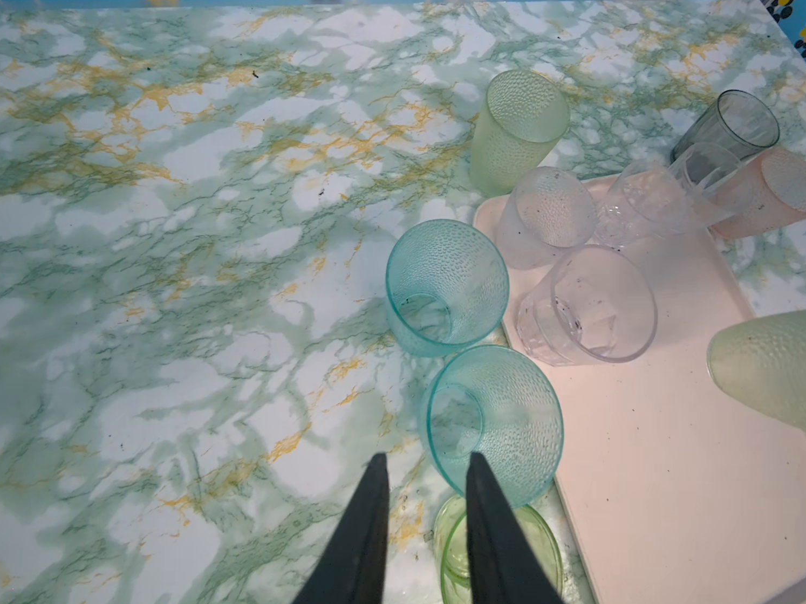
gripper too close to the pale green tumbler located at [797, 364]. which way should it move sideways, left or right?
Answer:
left
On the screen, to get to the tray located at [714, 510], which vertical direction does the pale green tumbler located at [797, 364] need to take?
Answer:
down
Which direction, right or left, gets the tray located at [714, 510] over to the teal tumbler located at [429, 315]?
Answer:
left
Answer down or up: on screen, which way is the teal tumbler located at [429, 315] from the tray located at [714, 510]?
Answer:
up
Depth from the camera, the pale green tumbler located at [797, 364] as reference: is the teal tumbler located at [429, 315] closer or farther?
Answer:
farther
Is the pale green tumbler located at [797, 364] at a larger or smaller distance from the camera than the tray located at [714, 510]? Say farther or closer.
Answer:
closer
